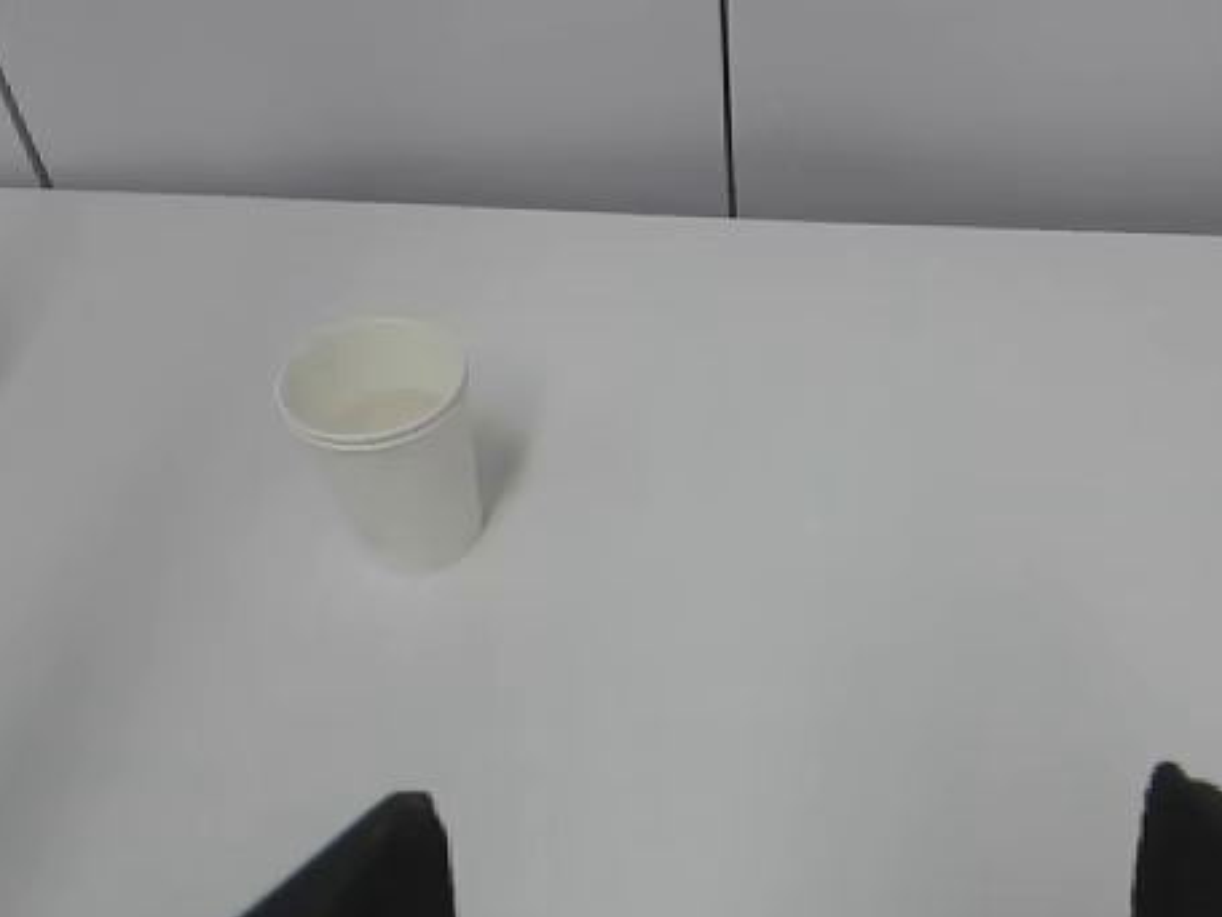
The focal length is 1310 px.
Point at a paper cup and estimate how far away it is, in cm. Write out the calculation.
Pixel: (371, 390)
Edges: (338, 327), (473, 543)
Apparent size = √((473 − 338)² + (543 − 327)²) = 255 px
Actual size ≈ 10.3 cm
Depth = focal length × actual size ÷ apparent size = 1310 × 10.3 ÷ 255 = 52.9 cm
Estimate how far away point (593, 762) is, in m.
0.502
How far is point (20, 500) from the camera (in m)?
0.597
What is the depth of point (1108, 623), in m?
0.547
